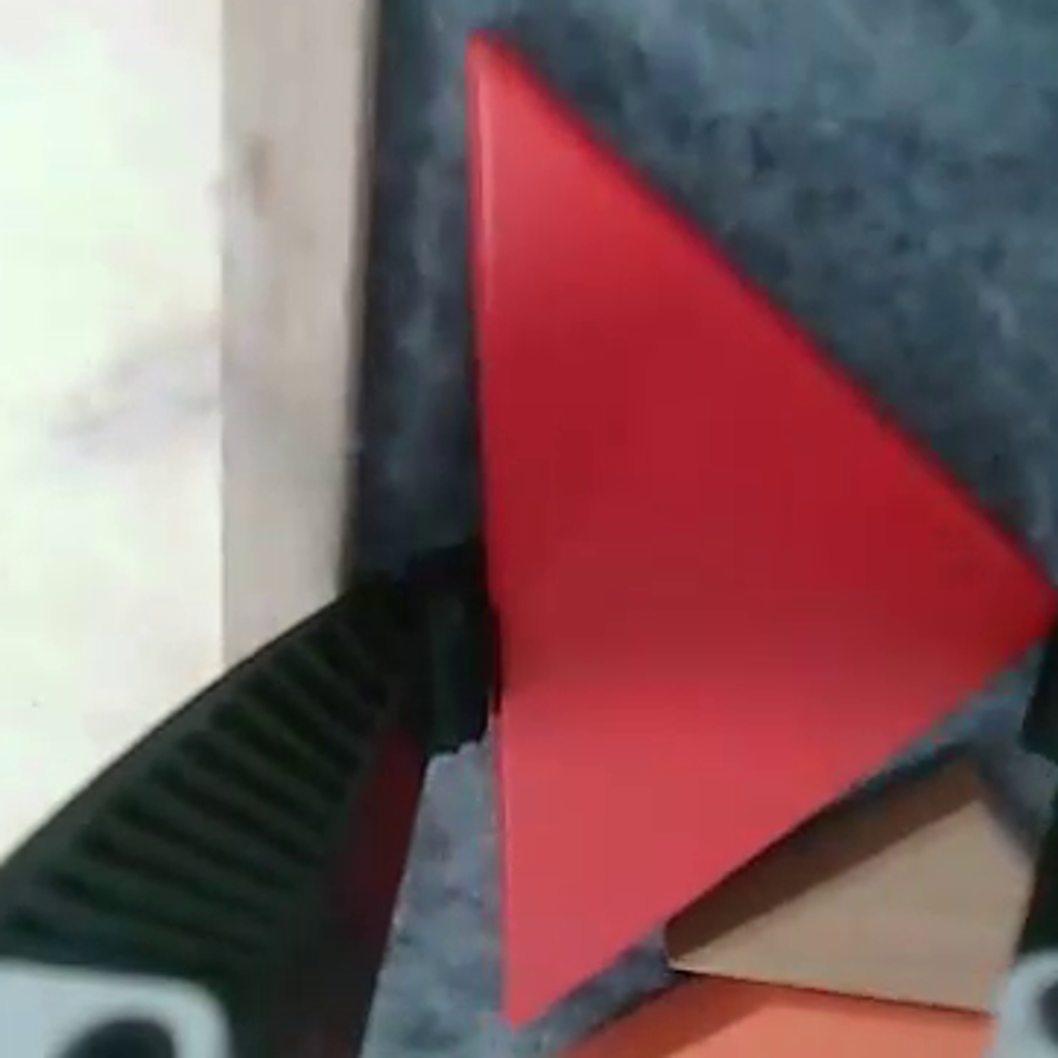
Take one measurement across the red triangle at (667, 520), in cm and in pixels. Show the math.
Physical size ≈ 4.0 cm
Endpoints: (485, 529), (979, 507)
Size in the image = sqrt((979 - 485)^2 + (529 - 507)^2) = 494 px
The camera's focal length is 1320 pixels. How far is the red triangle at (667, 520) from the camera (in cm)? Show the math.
Depth = focal length * physical size / size in the image = 1320 * 4.0 / 494 = 10.7 cm
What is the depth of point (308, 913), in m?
0.081
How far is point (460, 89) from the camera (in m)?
0.099
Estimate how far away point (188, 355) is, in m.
0.106
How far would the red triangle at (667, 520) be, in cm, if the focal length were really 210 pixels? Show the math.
Depth = focal length * physical size / size in the image = 210 * 4.0 / 494 = 1.7 cm
